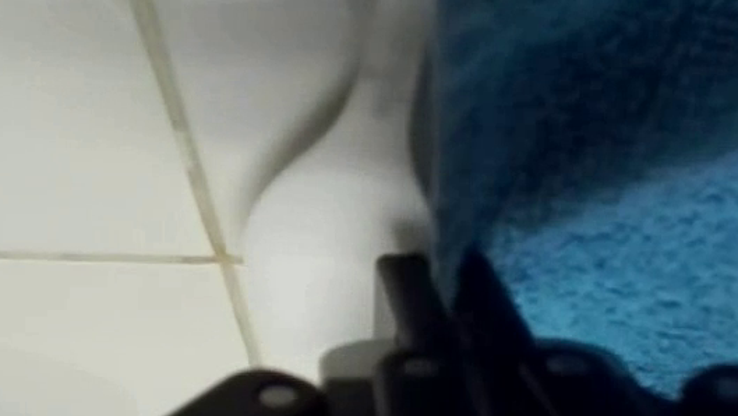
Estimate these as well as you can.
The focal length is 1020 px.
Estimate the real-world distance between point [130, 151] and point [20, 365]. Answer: Approximately 9.8 centimeters.
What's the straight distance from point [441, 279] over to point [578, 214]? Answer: Approximately 2.2 centimeters.
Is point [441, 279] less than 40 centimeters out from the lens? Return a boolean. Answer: True
